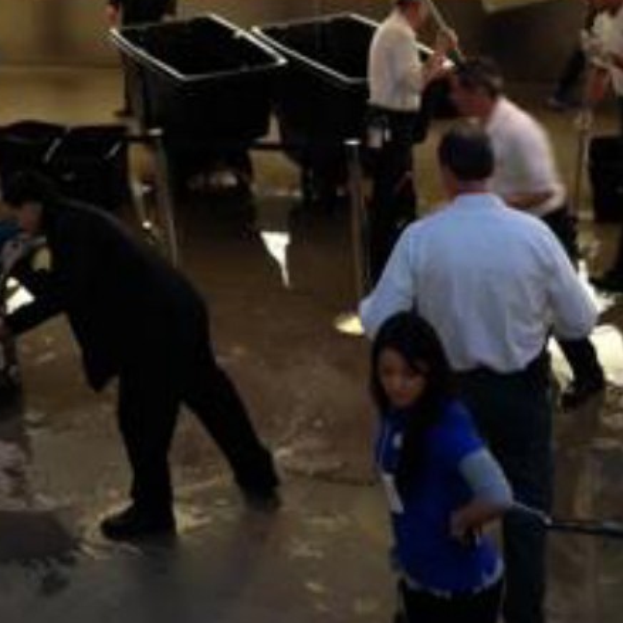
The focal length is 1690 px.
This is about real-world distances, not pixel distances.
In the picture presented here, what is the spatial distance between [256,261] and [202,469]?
8.91 ft

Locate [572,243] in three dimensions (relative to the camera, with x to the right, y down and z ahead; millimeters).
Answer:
(1172, -306, 7565)

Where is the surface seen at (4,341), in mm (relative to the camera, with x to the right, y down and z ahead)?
(-1346, 131, 7430)

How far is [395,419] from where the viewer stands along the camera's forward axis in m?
4.38

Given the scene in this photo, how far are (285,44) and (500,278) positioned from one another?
6.00 m

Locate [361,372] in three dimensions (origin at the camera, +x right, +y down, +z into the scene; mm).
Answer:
(226, 277, 7670)

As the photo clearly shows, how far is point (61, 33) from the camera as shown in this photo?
14.5 meters

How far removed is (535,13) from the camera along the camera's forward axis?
12.8m

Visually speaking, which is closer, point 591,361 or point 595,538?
point 595,538

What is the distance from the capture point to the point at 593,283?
27.7 feet

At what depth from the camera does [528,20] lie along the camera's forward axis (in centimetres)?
1280

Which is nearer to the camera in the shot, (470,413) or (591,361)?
(470,413)

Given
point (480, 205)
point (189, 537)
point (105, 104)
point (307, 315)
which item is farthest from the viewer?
point (105, 104)

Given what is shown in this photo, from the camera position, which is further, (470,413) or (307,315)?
(307,315)

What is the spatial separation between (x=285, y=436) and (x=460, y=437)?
9.23ft

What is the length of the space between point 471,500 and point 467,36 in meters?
9.07

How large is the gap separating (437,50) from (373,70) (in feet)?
1.99

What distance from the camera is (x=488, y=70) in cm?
640

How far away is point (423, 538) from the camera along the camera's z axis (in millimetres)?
4446

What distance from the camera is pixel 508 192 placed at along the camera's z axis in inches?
258

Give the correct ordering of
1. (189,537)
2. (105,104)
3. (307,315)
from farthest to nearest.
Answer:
(105,104), (307,315), (189,537)

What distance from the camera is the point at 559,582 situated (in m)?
5.84

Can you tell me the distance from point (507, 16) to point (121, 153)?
164 inches
